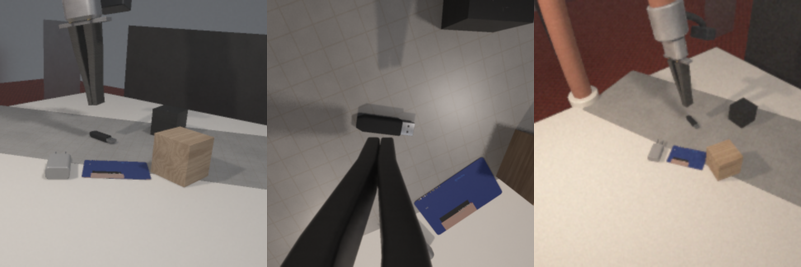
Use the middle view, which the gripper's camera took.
Query: Which object, the plug located at (384, 125) or the point at (487, 213), has more distance to the camera?
Result: point at (487, 213)
Query: Which object, the point at (531, 20) or the card located at (459, 196), has more distance to the camera?
Result: card located at (459, 196)
Query: Which object, the point at (452, 87) or the point at (497, 233), has more distance to the camera?
Result: point at (497, 233)
Query: Which object, the point at (439, 251) or the point at (354, 134), has more distance to the camera?
Result: point at (439, 251)
